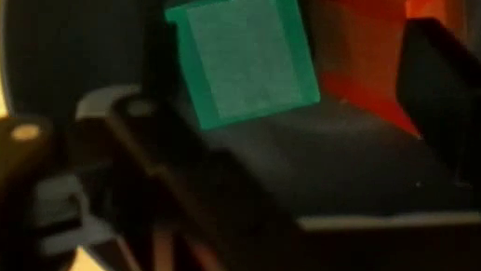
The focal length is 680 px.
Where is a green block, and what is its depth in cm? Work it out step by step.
Location: (233, 11)
Opposite edges: (178, 59), (303, 27)
Size in pixels = √((303 − 178)² + (59 − 27)²) = 129 px
Actual size ≈ 3.7 cm
Distance = focal length × actual size ÷ size in pixels = 680 × 3.7 ÷ 129 = 19.5 cm
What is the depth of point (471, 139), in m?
0.123
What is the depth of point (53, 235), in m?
0.109
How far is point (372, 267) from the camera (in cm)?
8.4
